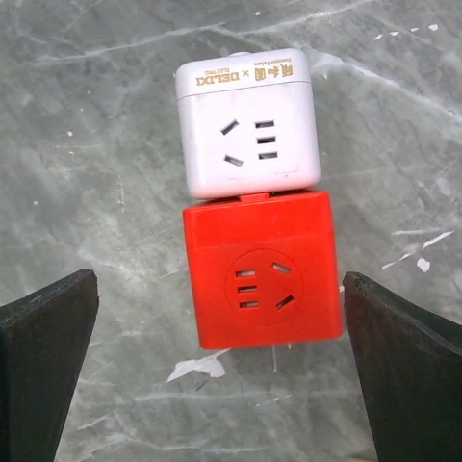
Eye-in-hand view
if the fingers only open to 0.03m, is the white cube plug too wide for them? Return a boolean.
True

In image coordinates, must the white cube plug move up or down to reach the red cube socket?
Down

